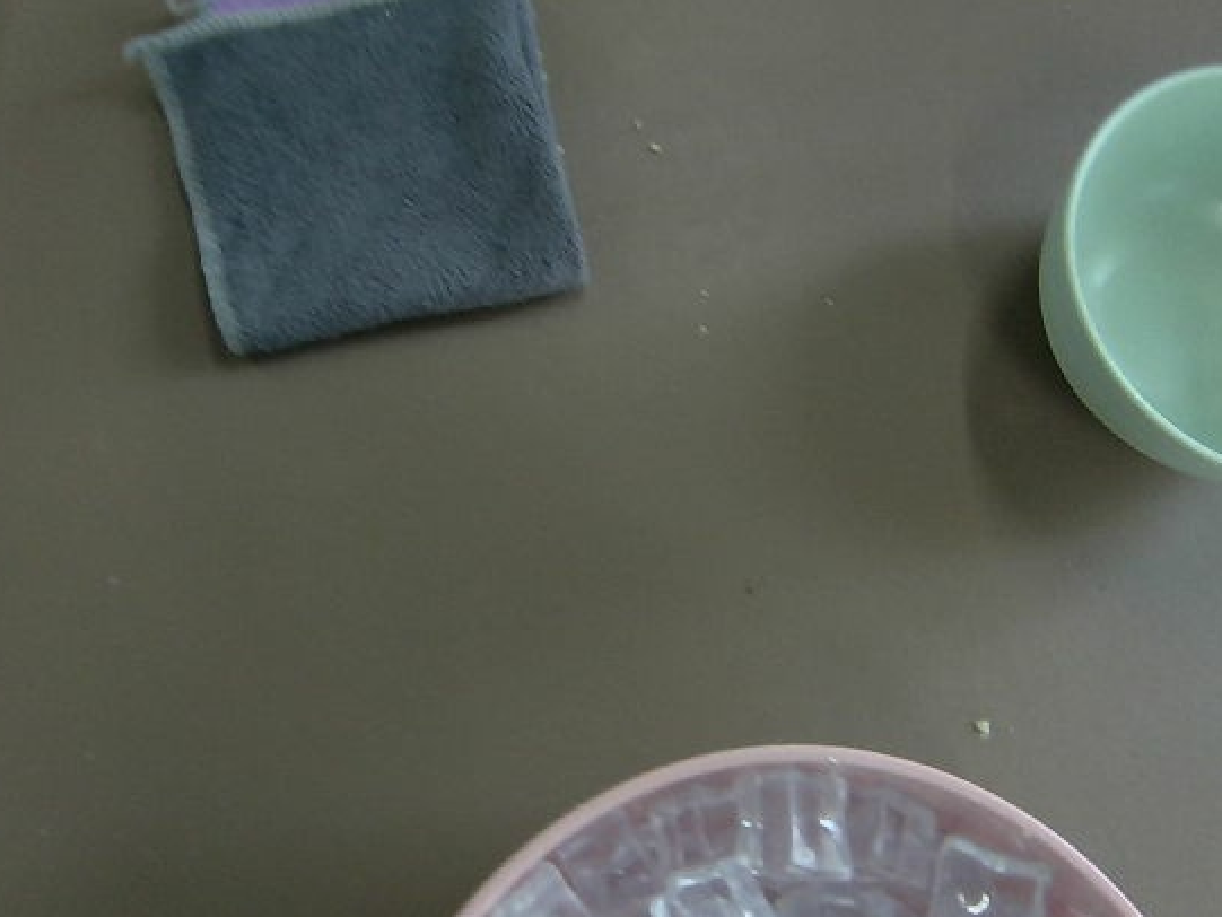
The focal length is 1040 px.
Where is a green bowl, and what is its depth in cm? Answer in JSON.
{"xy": [1173, 263], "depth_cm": 36.3}
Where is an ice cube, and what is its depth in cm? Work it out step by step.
Pixel: (985, 902)
Edges: (936, 883), (1041, 916)
Span in pixels = sqrt((1041 - 936)^2 + (916 - 883)^2) = 110 px
Actual span: about 2.5 cm
Distance = focal length * actual span / span in pixels = 1040 * 2.5 / 110 = 23.6 cm
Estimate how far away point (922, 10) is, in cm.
39.2
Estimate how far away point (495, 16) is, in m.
0.364
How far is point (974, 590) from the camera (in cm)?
34.8
